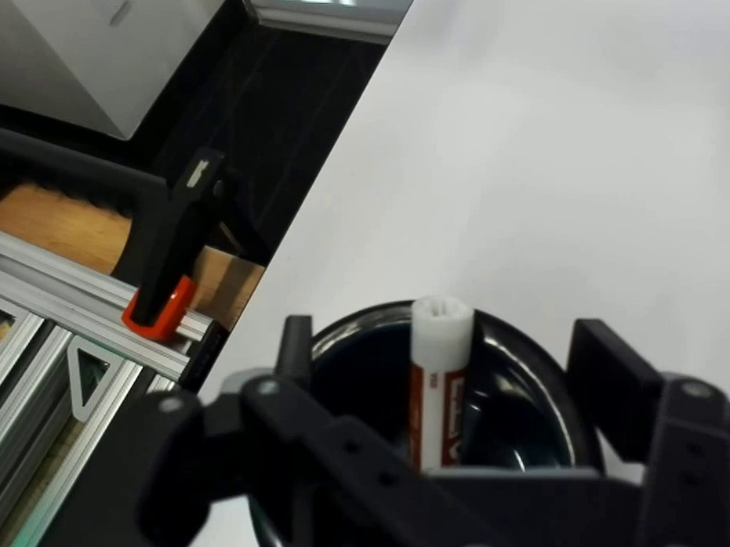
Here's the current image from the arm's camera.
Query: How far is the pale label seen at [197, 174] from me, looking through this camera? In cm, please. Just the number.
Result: 30.9
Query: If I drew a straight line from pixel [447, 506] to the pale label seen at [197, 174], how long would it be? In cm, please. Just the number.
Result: 26.7
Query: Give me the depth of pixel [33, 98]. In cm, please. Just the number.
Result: 140.3
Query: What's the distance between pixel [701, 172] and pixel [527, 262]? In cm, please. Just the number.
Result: 9.8
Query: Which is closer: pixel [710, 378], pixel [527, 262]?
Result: pixel [710, 378]
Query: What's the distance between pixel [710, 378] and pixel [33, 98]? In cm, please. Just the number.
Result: 158.5
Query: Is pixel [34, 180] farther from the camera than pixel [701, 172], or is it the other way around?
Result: pixel [34, 180]
